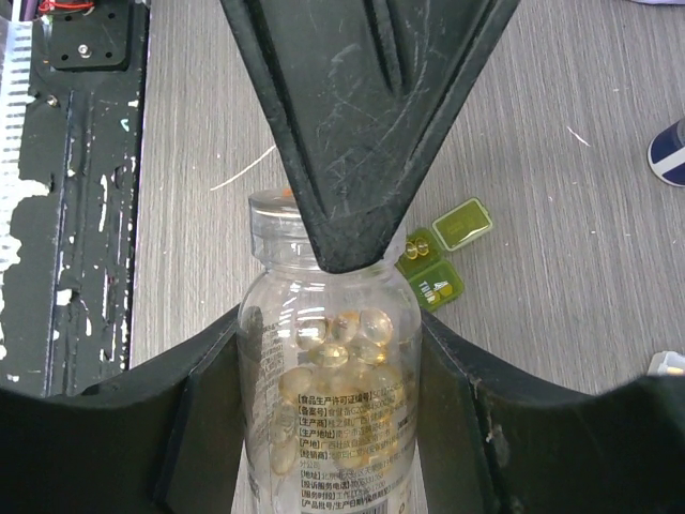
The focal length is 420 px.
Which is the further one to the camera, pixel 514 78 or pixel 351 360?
pixel 514 78

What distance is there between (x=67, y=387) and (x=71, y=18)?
0.33 m

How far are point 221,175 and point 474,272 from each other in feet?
0.73

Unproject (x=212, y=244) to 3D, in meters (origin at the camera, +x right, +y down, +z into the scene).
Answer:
(-0.102, -0.014, 0.344)

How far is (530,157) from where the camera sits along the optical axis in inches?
13.68

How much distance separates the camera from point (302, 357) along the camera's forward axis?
0.319 ft

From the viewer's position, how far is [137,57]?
37.8 centimetres

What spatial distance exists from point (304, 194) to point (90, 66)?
0.40m

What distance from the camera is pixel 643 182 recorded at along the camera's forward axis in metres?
0.34

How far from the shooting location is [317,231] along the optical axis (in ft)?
0.27

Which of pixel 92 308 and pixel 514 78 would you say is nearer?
pixel 92 308

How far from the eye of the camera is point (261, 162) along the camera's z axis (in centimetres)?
35.6

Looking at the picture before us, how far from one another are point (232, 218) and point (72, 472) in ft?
1.01

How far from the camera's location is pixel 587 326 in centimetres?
32.0

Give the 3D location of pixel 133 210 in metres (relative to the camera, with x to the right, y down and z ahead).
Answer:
(-0.171, -0.043, 0.352)

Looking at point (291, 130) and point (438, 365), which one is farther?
point (438, 365)

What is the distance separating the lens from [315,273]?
0.332 ft

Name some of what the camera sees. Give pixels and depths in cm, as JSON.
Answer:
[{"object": "bottle", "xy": [326, 428], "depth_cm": 9.7}, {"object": "case", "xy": [439, 281], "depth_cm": 30.7}]
